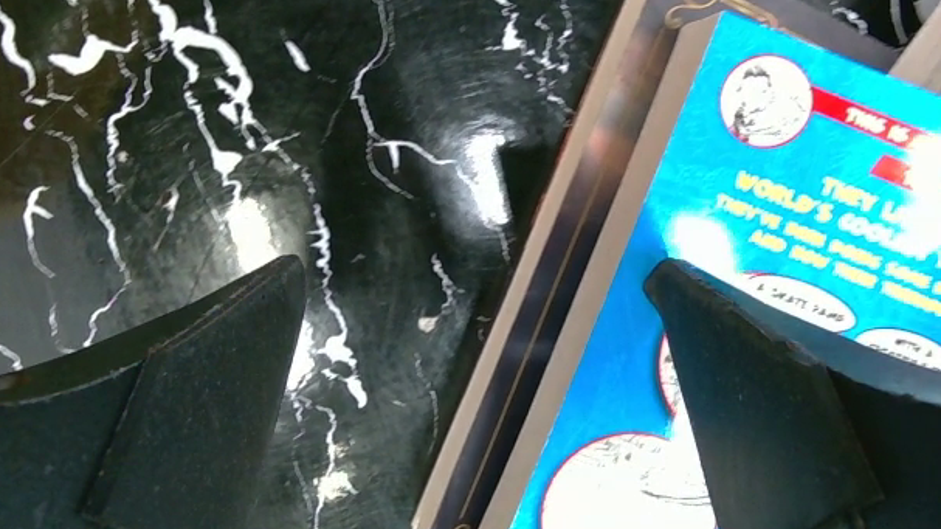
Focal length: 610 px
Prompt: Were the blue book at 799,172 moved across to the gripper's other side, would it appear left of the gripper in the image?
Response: yes

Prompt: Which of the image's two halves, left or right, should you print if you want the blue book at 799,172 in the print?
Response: right

